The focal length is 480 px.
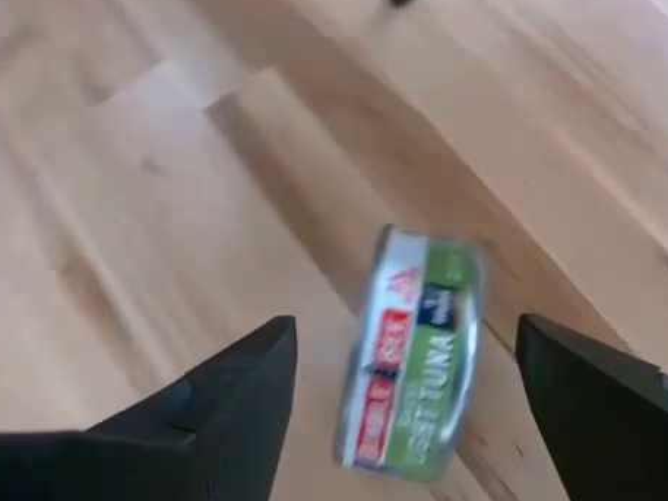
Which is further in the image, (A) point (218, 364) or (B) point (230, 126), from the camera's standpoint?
(B) point (230, 126)

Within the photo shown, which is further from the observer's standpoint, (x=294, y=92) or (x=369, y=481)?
(x=294, y=92)

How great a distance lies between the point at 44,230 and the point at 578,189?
10.23 inches

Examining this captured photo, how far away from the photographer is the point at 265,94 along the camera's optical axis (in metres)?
0.25

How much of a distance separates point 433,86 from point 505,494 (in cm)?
19.0

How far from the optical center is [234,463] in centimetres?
7.0

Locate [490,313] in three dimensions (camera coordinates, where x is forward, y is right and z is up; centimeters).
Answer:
(20.5, 7.0, -2.8)

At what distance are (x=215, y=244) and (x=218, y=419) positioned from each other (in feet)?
0.57

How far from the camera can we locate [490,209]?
216 millimetres

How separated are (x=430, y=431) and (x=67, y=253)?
199 millimetres

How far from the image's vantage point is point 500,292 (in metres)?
0.21

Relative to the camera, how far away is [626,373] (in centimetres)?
7.2

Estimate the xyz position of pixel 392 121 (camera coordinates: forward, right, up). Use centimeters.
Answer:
(23.3, 2.9, 6.4)

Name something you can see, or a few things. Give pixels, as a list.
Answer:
- tipped can (421,354)

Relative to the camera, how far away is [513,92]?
0.749 ft

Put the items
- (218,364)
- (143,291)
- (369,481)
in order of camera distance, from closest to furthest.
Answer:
(218,364)
(369,481)
(143,291)

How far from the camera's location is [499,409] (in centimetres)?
19.5

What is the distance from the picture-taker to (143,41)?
0.871ft
